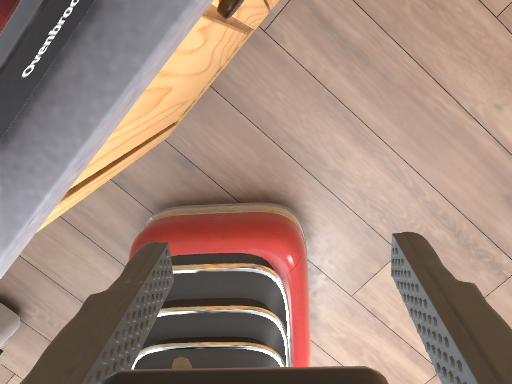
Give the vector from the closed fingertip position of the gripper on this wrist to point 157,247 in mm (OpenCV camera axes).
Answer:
(-44, -4, -4)

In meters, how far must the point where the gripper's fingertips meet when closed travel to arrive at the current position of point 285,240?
0.89

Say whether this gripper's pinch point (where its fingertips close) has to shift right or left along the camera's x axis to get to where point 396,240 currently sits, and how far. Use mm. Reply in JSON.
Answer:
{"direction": "right", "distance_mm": 40}

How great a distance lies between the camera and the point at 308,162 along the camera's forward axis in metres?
1.21

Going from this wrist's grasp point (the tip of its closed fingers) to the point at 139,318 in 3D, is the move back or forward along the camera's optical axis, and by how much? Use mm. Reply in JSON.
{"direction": "back", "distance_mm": 35}

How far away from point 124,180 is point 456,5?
958 mm

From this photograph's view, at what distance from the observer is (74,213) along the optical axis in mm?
1296

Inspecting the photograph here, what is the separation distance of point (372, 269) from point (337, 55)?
0.60m

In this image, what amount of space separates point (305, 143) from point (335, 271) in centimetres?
38.6

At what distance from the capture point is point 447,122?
45.23 inches

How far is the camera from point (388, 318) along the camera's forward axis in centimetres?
133.1

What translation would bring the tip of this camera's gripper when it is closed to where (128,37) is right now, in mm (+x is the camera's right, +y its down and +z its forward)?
(-82, -114, 93)

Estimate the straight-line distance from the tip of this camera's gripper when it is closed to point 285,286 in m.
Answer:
0.91

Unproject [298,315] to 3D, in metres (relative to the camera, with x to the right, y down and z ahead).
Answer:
(0.103, 0.299, 1.086)

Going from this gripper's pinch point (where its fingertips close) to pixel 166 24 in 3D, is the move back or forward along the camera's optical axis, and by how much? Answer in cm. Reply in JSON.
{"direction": "forward", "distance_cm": 9.0}

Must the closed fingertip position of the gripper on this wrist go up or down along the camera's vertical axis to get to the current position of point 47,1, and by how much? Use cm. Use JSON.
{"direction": "up", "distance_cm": 10.9}

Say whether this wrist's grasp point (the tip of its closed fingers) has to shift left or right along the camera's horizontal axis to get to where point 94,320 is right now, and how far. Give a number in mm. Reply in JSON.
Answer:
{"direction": "left", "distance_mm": 51}

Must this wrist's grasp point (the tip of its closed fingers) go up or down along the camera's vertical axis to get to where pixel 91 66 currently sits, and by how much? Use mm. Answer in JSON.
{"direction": "up", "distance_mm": 99}

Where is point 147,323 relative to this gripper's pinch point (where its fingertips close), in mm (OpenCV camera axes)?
(-42, 16, -29)

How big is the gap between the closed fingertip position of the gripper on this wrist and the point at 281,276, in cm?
89.8
